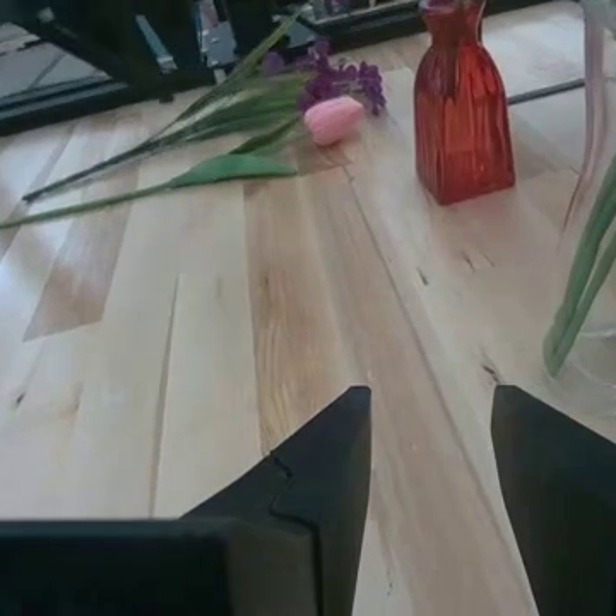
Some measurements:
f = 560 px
Input: If the red vase were shoved to the right across the picture, would it head toward the middle or the edge?
Output: The edge.
Input: To find the red vase in a copy of this photo flipped top-to-bottom, should you look on the right or left?
Output: Right.
